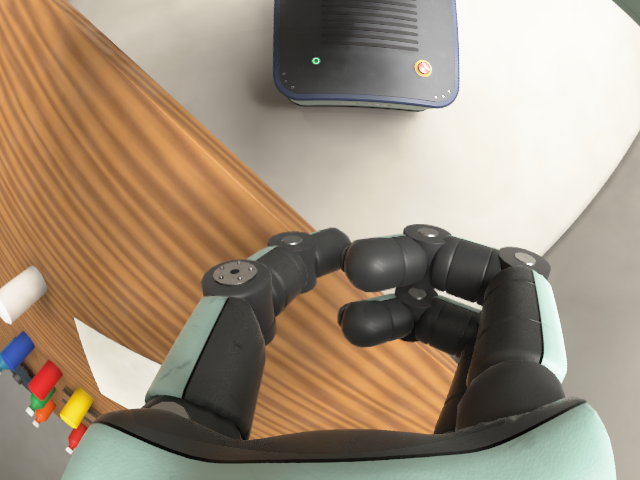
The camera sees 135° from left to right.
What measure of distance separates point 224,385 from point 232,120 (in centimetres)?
96.8

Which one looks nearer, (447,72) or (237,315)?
(237,315)

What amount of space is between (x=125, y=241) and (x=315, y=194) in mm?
772

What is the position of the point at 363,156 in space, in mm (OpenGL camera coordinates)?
(151, 289, -907)

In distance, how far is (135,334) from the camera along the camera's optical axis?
290 millimetres

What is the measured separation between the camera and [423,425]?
0.359 m

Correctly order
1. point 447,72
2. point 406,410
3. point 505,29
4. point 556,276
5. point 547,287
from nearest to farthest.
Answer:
point 547,287 → point 406,410 → point 447,72 → point 505,29 → point 556,276

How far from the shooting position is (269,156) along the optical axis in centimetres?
91.3

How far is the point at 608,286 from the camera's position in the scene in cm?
64.0

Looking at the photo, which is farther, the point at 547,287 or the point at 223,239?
the point at 223,239

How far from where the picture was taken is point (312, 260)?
0.129 meters

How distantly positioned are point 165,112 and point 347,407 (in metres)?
0.407

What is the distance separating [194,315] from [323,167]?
89.4 centimetres

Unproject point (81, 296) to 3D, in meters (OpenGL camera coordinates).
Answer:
(-0.333, -0.079, -0.272)

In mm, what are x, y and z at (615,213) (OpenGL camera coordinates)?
(1414, 127, -742)

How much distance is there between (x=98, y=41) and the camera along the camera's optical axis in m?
0.162

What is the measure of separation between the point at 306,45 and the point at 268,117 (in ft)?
1.137

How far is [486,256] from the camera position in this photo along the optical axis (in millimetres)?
86

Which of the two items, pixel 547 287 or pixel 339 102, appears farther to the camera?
pixel 339 102

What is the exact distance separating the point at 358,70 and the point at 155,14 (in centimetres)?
88.5

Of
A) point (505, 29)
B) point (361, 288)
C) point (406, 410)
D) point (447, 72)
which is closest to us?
point (361, 288)

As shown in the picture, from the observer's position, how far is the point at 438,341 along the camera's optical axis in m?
0.104

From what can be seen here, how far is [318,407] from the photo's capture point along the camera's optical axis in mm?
330
